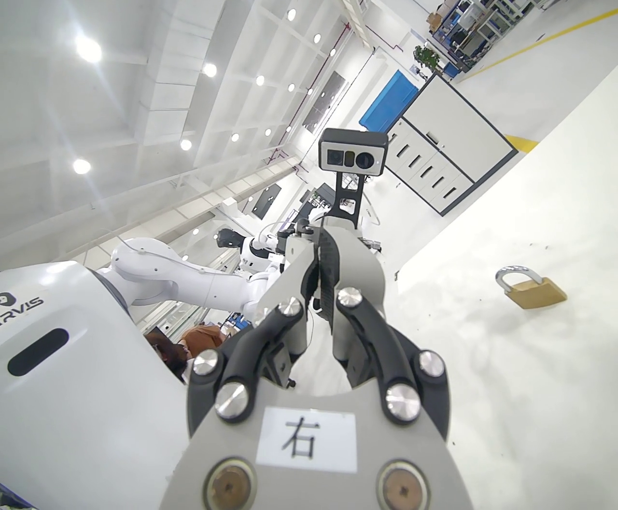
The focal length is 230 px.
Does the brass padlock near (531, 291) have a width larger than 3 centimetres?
yep

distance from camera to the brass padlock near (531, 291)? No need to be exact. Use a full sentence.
Relative to the camera, the brass padlock near (531, 291) sits at a depth of 23 centimetres.

